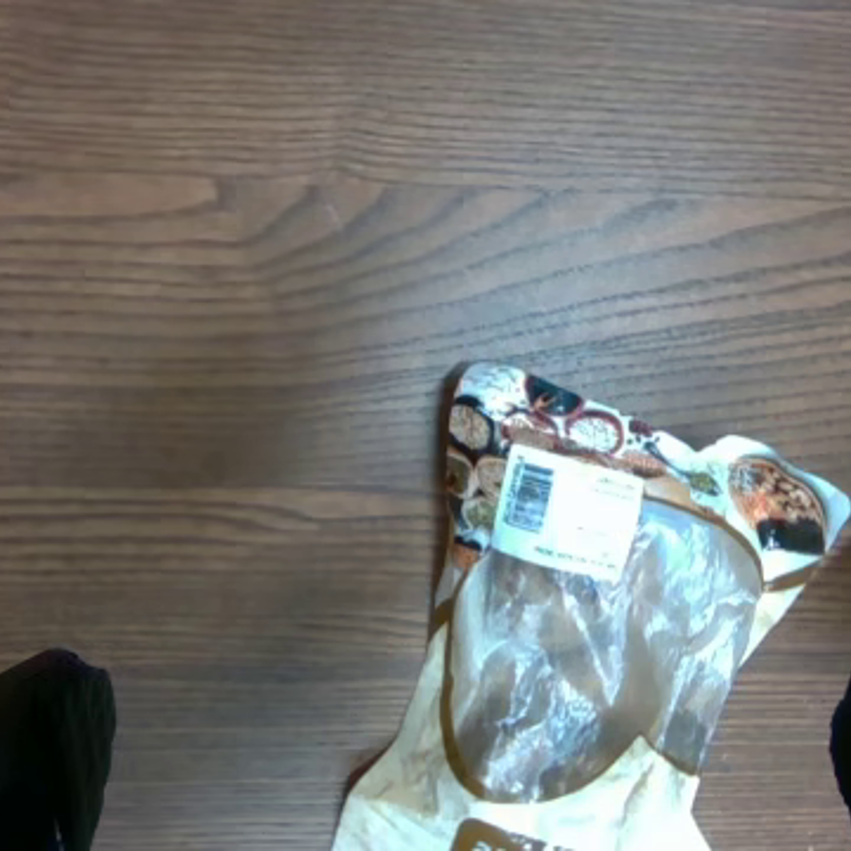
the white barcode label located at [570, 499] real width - 4.7cm
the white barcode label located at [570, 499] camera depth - 27.1cm
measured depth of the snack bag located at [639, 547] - 27.2cm
